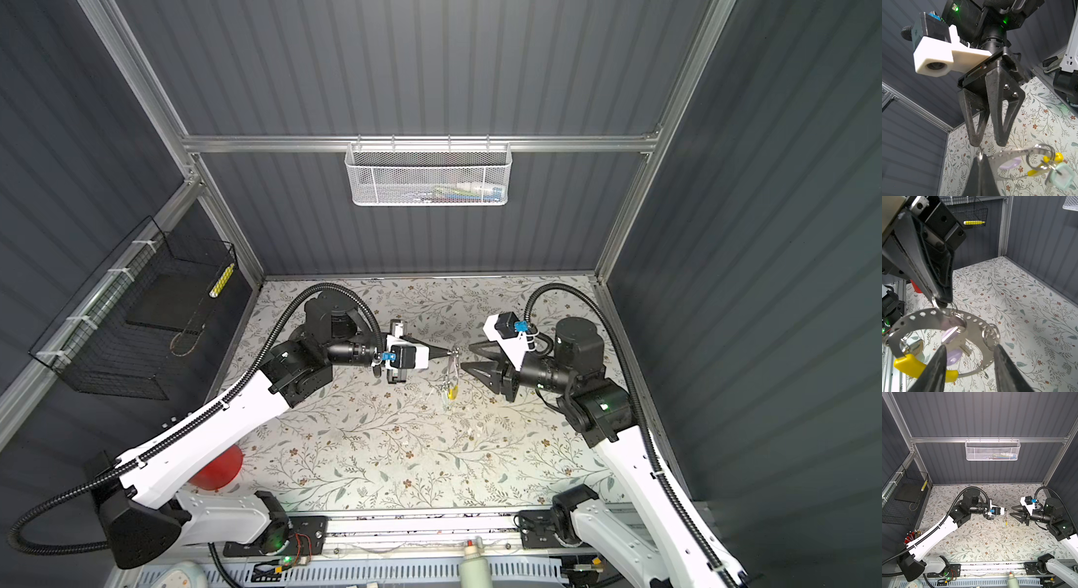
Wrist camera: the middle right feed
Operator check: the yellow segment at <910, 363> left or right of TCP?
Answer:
Left
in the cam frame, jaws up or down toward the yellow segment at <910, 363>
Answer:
Down
